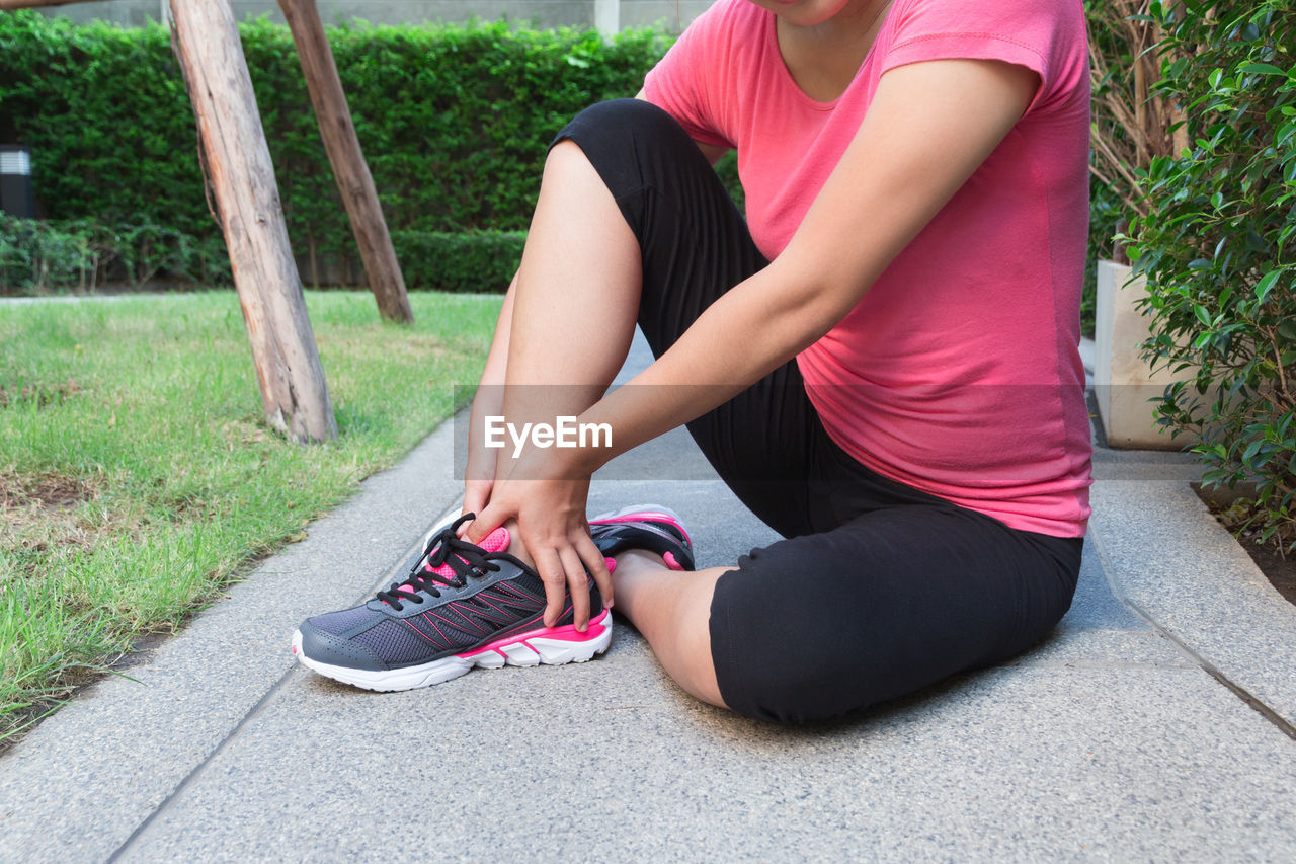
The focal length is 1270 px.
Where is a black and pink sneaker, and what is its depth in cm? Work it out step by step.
Location: (449, 620)
Opposite edges: (293, 643), (601, 600)
Size in the image = √((601 − 293)² + (643 − 600)²) = 311 px
True size ≈ 25.5 cm
Depth = focal length × true size ÷ size in the image = 1270 × 25.5 ÷ 311 = 104.1 cm
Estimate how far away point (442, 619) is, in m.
1.033
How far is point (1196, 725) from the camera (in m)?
0.941
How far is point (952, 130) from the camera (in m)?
0.850
